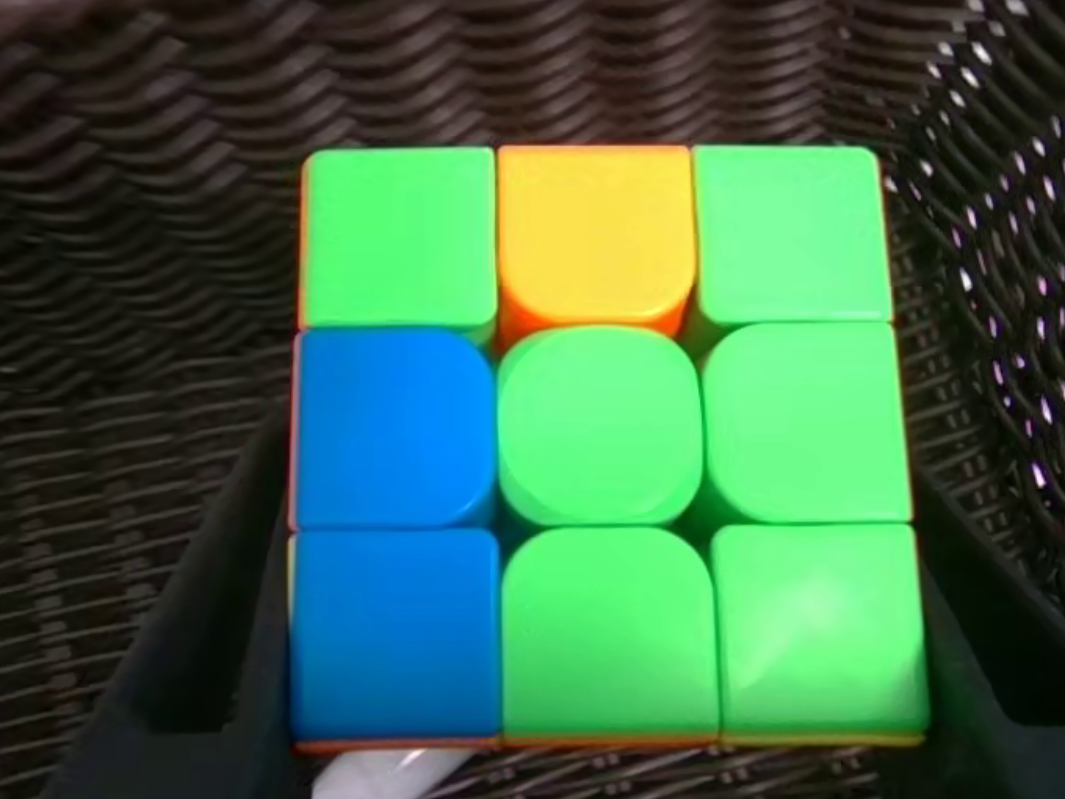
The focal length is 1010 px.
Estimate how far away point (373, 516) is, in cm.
9.7
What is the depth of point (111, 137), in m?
0.162
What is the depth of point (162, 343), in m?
0.224
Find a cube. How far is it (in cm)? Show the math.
Position in the image: (602, 444)
Edge pixels: (498, 426), (702, 426)
Apparent size = 702 - 498 = 204 px
True size ≈ 2.0 cm
Distance = focal length × true size / apparent size = 1010 × 2.0 / 204 = 9.9 cm
